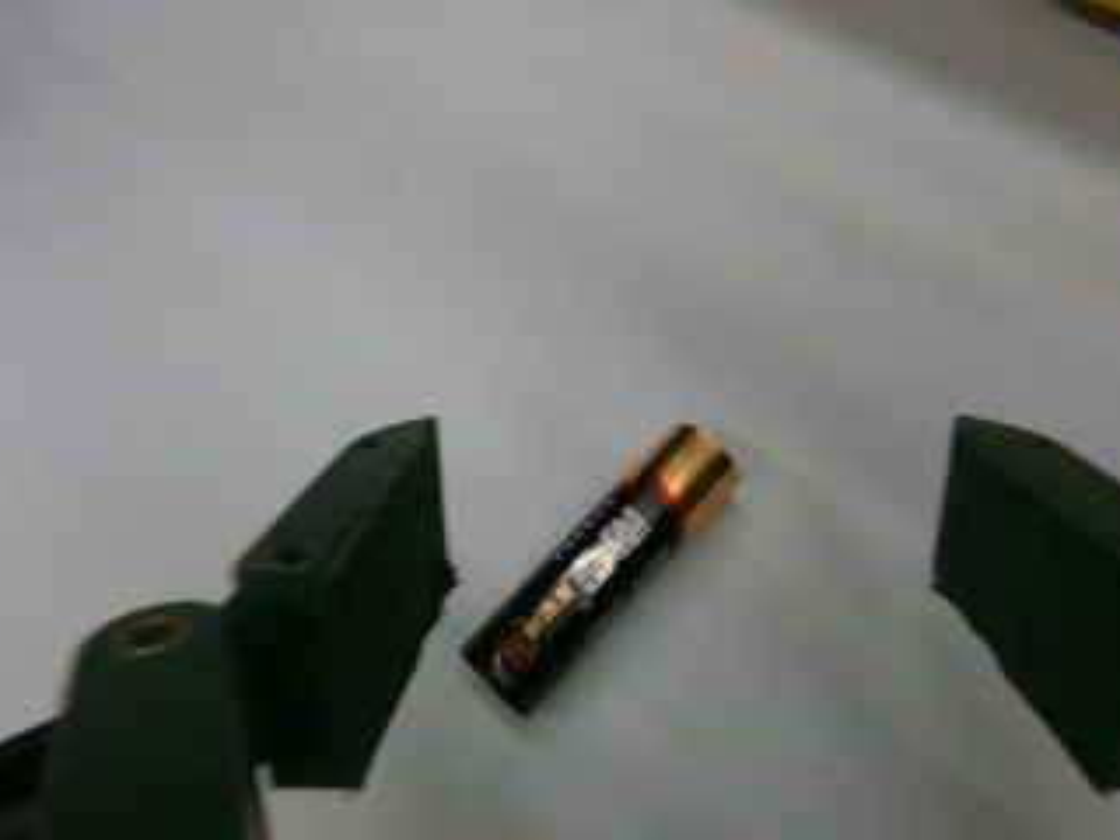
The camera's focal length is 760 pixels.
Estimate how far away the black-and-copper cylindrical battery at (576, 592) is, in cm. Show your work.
Physical size ≈ 4.9 cm
Edges: (491, 684), (715, 443)
Size in the image = √((715 - 491)² + (684 - 443)²) = 329 px
Distance from the camera = focal length · physical size / size in the image = 760 · 4.9 / 329 = 11.3 cm
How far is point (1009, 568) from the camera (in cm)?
8.1
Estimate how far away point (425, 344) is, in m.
0.146
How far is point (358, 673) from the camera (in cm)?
6.8
